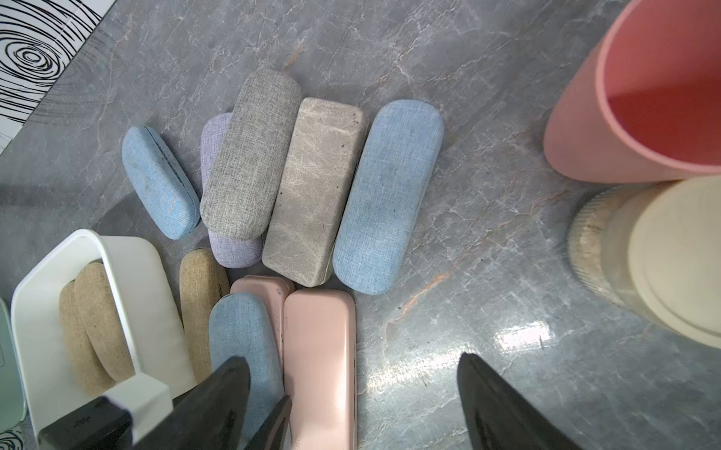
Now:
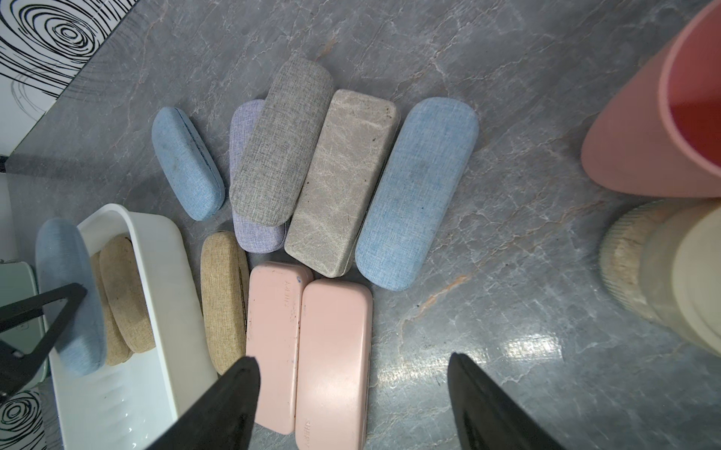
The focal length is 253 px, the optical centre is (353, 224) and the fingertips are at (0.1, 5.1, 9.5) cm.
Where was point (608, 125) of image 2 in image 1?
[561, 118]
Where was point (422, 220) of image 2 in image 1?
[395, 222]
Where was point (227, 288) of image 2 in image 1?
[207, 306]
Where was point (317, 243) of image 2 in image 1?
[294, 254]
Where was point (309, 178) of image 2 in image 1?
[282, 188]
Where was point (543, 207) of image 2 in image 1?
[512, 200]
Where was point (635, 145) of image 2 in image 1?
[583, 136]
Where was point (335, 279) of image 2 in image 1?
[315, 288]
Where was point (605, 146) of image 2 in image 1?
[560, 138]
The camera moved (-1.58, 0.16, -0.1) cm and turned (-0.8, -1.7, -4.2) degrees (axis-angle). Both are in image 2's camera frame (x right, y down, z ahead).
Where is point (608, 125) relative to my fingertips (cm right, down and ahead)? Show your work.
Match in image 1: (561, 118)
Lens distortion: small
Corrected for the turn = (561, 118) rotated by (0.8, 1.7, 4.2) degrees = (583, 127)
Disparity in x = 583 - 608 = -25 px
Pixels from centre = 583 - 353 = 230 px
Depth = (focal length * move right - pixels from centre * move ahead) / disparity = (253 * (-1.58) - 230 * (-0.1)) / (-25) = (-399.74 - (-23)) / (-25) = -376.74 / (-25) = 15.1 cm
Right of the camera ≈ 15.3 cm
Down from the camera ≈ -5.5 cm
From the fingertips = (right, down, depth) - fingertips = (15.3, -5.5, 15.1) - (0.1, 5.1, 9.5) = (15.2, -10.6, 5.6) cm
Would closing now pinch that exact spot? no
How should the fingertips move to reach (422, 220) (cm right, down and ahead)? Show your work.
Match in image 1: (395, 222)
Lens distortion: small
Corrected for the turn = (395, 222) rotated by (0.8, 1.7, 4.2) degrees = (403, 222)
Disparity in x = 403 - 422 = -19 px
Pixels from centre = 403 - 353 = 50 px
Depth = (focal length * move right - pixels from centre * move ahead) / disparity = (253 * (-1.58) - 50 * (-0.1)) / (-19) = (-399.74 - (-5)) / (-19) = -394.74 / (-19) = 20.8 cm
Right of the camera = (x - centre x) * depth / focal length = (422 - 353) * 20.8 / 253 = 5.7 cm
Down from the camera = (y - centre y) * depth / focal length = (220 - 224) * 20.8 / 253 = -0.3 cm
From the fingertips = (right, down, depth) - fingertips = (5.7, -0.3, 20.8) - (0.1, 5.1, 9.5) = (5.6, -5.4, 11.3) cm
Would closing now pinch that exact spot? no
